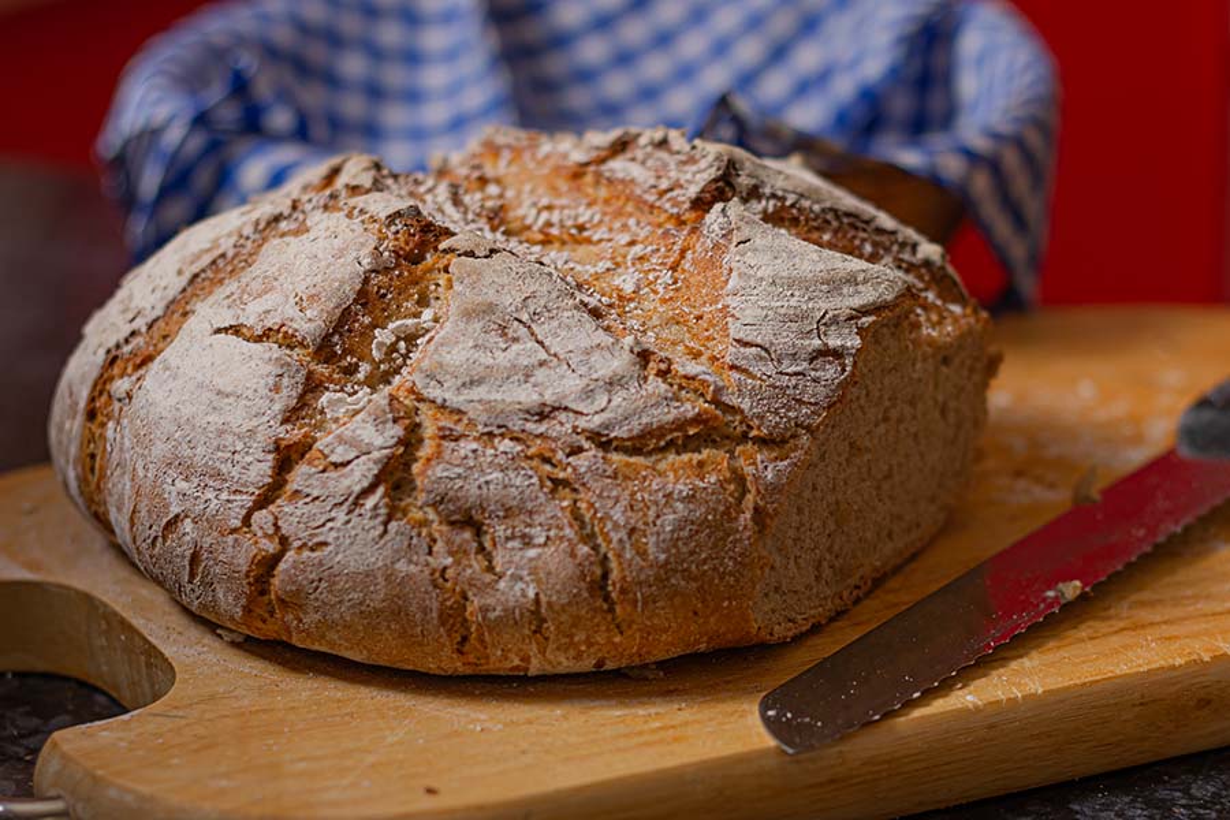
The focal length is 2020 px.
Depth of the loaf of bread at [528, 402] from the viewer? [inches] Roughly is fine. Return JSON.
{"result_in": 19}

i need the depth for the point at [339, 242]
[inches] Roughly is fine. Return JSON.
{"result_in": 20}

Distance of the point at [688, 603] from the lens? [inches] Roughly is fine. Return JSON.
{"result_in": 19}

